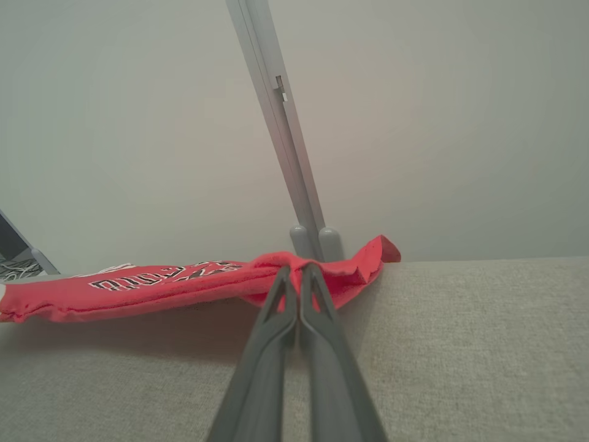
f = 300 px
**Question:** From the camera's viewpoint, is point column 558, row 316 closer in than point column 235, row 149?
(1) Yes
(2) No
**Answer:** 1

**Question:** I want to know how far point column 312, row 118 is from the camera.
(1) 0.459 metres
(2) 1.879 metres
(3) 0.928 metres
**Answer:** 1

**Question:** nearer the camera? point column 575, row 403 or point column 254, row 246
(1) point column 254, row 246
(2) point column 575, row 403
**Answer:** 2

